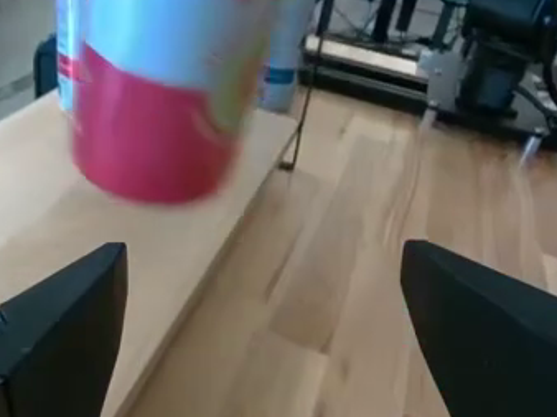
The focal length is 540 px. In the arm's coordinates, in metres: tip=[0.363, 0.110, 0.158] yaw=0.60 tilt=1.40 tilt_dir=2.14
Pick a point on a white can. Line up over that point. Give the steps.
White can: pixel (304, 10)
Spot straight below the gripper: below the picture
Error right in the picture ≈ 0.075 m
Error up in the picture ≈ 0.439 m
Picture right, in the arm's axes = (cos(yaw), sin(yaw)) = (cos(0.60), sin(0.60)) = (0.825, 0.565)
Picture up, in the arm's axes = (-sin(yaw), cos(yaw)) = (-0.565, 0.825)
Move = error right * picture right + error up * picture up = 0.075 * (0.825, 0.565) + 0.439 * (-0.565, 0.825) = (-0.186, 0.405) m
Goal = tip + move = (0.363, 0.110) + (-0.186, 0.405) = (0.177, 0.515) m
Length of the move = sqrt((-0.186)^2 + 0.405^2) = 0.446 m
Lined up already (within 0.02 m)? 0.446 >= 0.02, so no
